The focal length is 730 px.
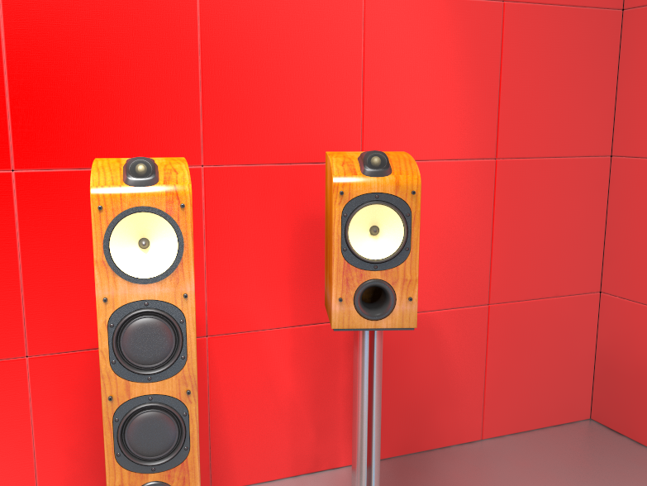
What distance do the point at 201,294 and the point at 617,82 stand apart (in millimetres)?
1650

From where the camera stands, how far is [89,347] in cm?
201

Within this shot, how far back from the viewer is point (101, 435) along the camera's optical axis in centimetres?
206

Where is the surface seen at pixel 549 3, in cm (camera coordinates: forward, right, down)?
(246, 74, -79)

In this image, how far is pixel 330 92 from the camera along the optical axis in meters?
2.19

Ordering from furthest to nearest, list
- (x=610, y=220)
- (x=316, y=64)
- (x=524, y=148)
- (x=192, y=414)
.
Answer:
(x=610, y=220) → (x=524, y=148) → (x=316, y=64) → (x=192, y=414)

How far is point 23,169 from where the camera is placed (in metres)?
1.87

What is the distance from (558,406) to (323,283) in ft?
3.64

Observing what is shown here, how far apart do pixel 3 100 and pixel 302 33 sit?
84 centimetres

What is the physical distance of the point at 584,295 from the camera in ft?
8.92

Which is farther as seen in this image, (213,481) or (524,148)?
(524,148)

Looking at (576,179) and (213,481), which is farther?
(576,179)

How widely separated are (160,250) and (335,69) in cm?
92

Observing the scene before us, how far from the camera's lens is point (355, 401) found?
6.10 feet

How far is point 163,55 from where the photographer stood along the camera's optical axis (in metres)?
1.97

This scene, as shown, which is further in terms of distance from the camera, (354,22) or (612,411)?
(612,411)

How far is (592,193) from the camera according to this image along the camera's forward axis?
266 cm

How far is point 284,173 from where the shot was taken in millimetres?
2167

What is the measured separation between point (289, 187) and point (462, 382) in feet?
3.12

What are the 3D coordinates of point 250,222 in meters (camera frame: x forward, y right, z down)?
(2.15, -0.21, -0.06)

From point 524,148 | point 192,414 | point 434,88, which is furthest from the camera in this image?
point 524,148

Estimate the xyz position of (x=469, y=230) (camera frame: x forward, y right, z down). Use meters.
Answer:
(2.47, 0.49, -0.04)

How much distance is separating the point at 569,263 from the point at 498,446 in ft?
2.31
